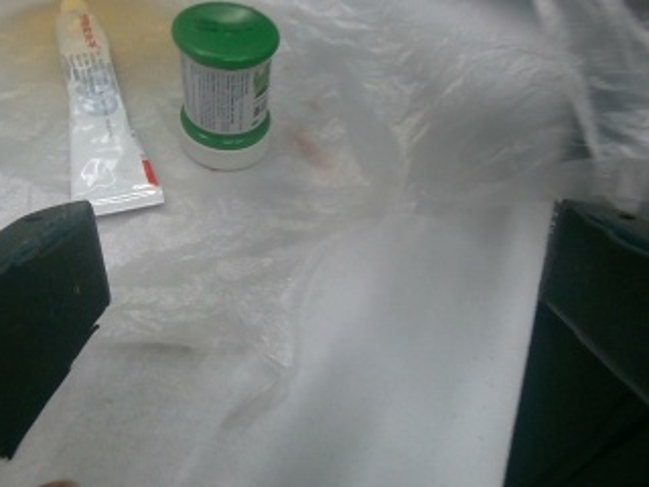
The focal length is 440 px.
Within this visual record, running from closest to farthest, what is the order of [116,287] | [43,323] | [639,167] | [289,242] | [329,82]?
[43,323], [639,167], [116,287], [289,242], [329,82]

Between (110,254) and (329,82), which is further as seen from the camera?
(329,82)

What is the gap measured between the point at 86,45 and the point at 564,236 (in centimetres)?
21.5

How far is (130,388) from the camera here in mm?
134

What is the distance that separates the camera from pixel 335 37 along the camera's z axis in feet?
0.89

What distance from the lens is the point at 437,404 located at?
15.1cm

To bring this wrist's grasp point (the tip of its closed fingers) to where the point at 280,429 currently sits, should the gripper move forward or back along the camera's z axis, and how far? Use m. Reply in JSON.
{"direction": "forward", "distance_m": 0.028}

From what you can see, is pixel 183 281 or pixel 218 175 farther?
pixel 218 175

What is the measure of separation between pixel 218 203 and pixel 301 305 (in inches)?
2.21

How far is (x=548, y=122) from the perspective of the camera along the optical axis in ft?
0.85

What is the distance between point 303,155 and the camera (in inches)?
8.12

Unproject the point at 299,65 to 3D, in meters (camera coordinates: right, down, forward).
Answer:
(-0.014, -0.100, 0.246)

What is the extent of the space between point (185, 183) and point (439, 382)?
12.6cm

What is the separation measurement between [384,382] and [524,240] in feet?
0.33

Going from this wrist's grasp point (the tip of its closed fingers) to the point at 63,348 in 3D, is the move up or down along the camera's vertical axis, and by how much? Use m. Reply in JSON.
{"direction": "down", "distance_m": 0.022}

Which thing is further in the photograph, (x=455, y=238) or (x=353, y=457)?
(x=455, y=238)

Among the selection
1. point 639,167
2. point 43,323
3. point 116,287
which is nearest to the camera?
point 43,323

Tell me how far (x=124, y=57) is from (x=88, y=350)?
0.518 ft

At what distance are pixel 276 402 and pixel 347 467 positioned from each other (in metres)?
0.03

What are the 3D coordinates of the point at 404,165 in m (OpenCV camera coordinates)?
(0.039, -0.038, 0.216)

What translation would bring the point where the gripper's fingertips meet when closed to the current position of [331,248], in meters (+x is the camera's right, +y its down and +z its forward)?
(0.003, 0.007, 0.072)

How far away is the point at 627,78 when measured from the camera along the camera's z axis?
0.378 ft

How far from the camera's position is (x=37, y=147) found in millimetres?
178

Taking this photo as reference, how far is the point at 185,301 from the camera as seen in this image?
153 mm

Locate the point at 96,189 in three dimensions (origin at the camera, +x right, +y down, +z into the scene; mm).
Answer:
(-91, -21, 170)

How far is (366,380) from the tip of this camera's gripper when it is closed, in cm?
6.8

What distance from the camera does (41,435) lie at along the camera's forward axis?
4.79 inches
